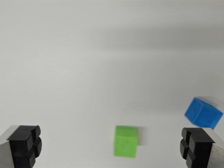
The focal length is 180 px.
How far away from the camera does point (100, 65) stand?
438 mm

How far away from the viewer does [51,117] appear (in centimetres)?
47.0

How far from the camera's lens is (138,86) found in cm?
45.0

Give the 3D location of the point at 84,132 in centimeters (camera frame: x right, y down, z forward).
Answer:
(-8.0, 13.0, 48.0)

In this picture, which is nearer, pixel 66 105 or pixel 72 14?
pixel 72 14

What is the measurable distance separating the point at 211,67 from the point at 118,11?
26.1 cm

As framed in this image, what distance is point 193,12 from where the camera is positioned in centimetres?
40.8

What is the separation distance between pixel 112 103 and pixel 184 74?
19.6 cm

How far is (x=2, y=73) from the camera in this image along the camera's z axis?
442 millimetres

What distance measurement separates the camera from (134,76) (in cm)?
44.4

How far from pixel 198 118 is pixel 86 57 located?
30.3 cm

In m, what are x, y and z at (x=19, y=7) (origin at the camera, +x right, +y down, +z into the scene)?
(-0.216, -0.175, 0.406)

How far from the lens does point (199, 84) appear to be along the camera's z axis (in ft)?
1.472

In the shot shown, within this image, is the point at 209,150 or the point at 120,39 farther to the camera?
the point at 120,39

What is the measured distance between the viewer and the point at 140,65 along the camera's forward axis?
1.437 feet

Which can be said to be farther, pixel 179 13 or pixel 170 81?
pixel 170 81

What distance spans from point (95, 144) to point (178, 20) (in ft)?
1.244

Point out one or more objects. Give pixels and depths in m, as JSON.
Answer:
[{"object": "table", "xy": [87, 69], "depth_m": 0.440}]
